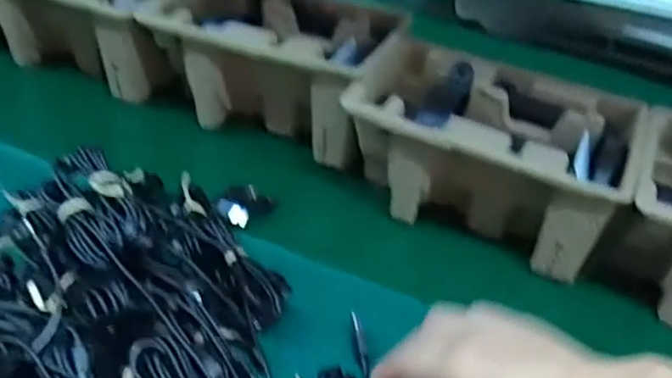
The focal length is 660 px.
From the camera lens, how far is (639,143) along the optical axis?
0.502 metres

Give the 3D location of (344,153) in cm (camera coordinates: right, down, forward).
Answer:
(0.7, -3.2, 59.6)

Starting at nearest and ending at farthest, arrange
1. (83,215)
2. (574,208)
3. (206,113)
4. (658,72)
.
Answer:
(83,215) → (574,208) → (206,113) → (658,72)

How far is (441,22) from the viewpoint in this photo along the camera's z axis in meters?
0.930

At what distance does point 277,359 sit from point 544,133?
0.981 feet

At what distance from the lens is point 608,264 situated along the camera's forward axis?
56.3 centimetres

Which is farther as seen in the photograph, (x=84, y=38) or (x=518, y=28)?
(x=518, y=28)

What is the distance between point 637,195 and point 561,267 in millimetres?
91

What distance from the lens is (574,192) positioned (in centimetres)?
47.0

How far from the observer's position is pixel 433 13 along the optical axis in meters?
0.930

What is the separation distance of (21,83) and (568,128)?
22.84 inches

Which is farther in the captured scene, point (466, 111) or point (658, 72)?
point (658, 72)

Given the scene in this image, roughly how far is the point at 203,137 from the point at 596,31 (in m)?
0.514

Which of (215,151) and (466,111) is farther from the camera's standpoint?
(215,151)

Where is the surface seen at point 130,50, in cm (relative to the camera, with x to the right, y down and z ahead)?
(-19.8, -13.4, 63.2)

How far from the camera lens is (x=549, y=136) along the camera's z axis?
22.13 inches

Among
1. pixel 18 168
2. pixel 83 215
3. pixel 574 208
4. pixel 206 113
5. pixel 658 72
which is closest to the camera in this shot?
pixel 83 215

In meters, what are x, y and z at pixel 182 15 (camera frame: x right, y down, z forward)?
(-0.140, -0.159, 0.601)

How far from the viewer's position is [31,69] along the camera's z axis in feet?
2.375

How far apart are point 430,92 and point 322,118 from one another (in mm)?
102

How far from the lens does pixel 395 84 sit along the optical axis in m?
0.609

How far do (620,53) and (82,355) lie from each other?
74.5 cm

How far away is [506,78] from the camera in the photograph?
584 millimetres
